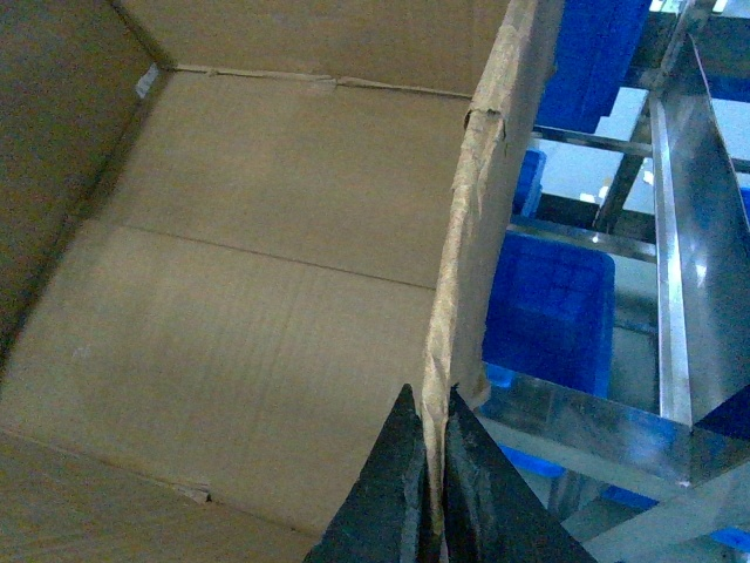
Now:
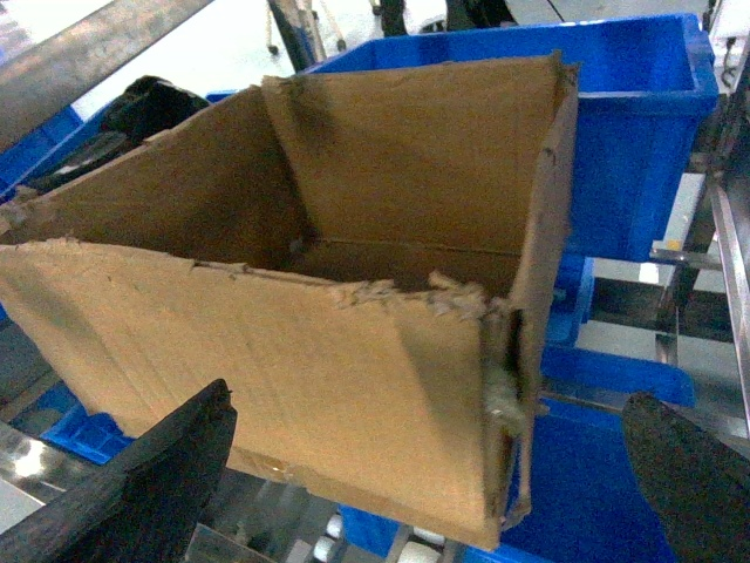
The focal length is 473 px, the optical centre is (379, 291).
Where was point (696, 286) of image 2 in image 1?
[626, 203]
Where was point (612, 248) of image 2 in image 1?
[568, 113]
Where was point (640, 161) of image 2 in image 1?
[601, 30]
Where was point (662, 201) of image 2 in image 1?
[614, 72]
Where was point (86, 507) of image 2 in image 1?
on the gripper
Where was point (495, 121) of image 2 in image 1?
out of view
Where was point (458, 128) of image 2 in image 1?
out of view
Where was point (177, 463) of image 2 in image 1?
on the gripper
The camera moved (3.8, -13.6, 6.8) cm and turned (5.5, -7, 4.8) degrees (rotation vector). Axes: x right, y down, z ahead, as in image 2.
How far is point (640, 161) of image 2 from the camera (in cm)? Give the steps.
In image 1: (601, 30)
Lens distortion: small
Corrected for the turn = (601, 30) rotated by (-5.5, 7, -4.8) degrees = (641, 52)
Disparity in y = 52 − 161 = -109 px
Pixels from centre = 52 − 291 = -239 px
Depth = (focal length × move down − pixels from centre × move ahead) / disparity = (473 × (-13.6) − (-239) × 6.8) / (-109) = (-6432.8 − (-1625.2)) / (-109) = -4807.6 / (-109) = 44.1 cm
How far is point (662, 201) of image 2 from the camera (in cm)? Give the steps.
In image 1: (614, 72)
Lens distortion: small
Corrected for the turn = (614, 72) rotated by (-5.5, 7, -4.8) degrees = (661, 91)
Disparity in y = 91 − 201 = -110 px
Pixels from centre = 91 − 291 = -200 px
Depth = (focal length × move down − pixels from centre × move ahead) / disparity = (473 × (-13.6) − (-200) × 6.8) / (-110) = (-6432.8 − (-1360)) / (-110) = -5072.8 / (-110) = 46.1 cm
